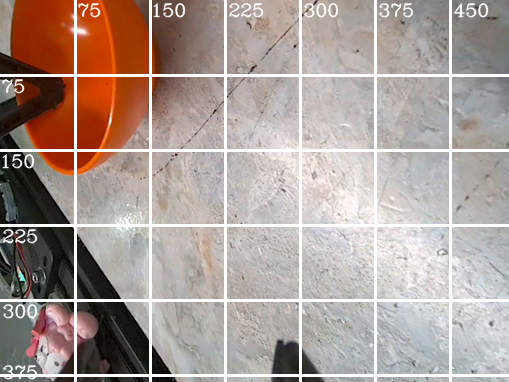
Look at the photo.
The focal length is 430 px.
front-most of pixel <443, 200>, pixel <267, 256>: pixel <443, 200>
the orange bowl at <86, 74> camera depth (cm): 25.7
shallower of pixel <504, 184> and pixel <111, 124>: pixel <504, 184>
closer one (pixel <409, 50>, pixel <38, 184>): pixel <409, 50>
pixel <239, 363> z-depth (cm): 25.6
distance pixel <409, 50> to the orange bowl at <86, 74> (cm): 19.1
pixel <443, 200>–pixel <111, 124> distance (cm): 13.9
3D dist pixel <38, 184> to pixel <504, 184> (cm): 35.3
